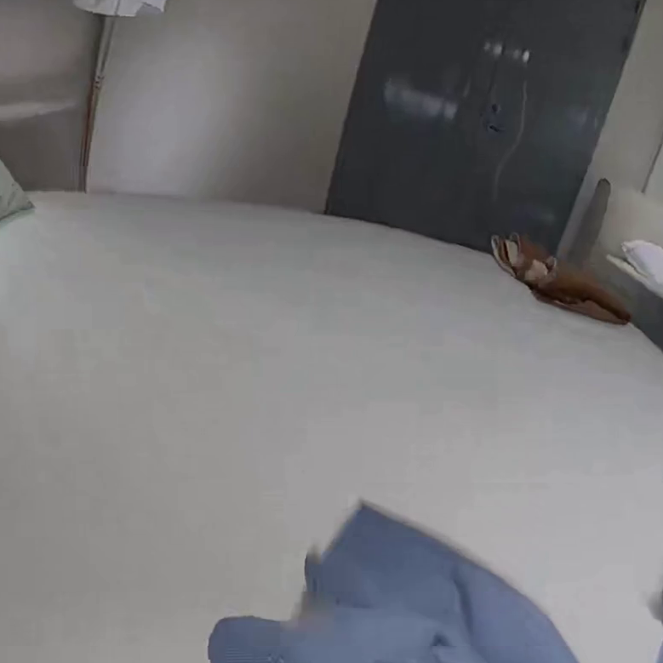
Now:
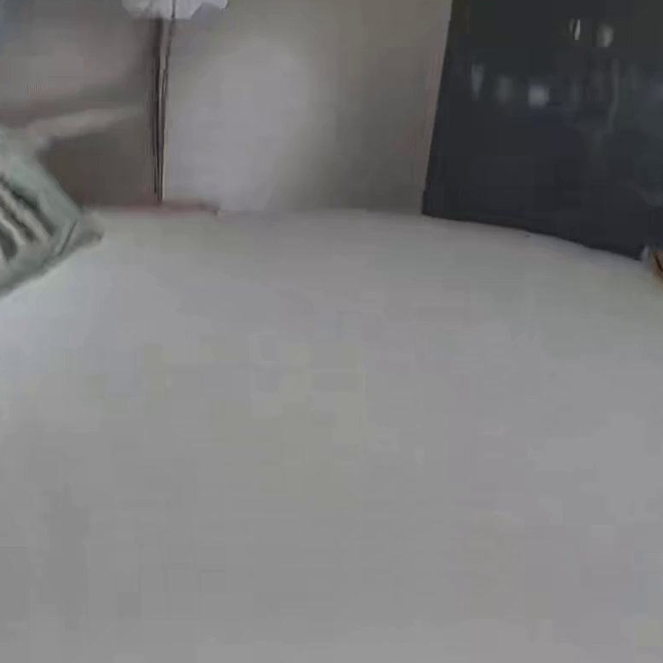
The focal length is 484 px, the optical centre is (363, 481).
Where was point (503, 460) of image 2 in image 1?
[301, 339]
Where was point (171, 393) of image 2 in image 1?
[84, 298]
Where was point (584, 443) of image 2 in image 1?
[369, 338]
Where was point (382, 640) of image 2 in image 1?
[192, 406]
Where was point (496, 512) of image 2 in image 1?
[286, 361]
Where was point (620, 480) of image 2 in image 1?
[390, 358]
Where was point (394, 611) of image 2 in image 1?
[203, 395]
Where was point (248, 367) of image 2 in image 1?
[138, 287]
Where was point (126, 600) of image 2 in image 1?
[42, 387]
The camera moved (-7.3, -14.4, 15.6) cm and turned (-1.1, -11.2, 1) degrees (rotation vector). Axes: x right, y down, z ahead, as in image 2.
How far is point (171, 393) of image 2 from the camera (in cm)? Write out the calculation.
Match in image 1: (84, 298)
Lens distortion: too large to triangulate
Depth by eye ≈ 36.8 cm
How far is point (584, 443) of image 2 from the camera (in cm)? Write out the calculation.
Match in image 1: (369, 338)
Lens distortion: too large to triangulate
Depth by eye ≈ 37.0 cm
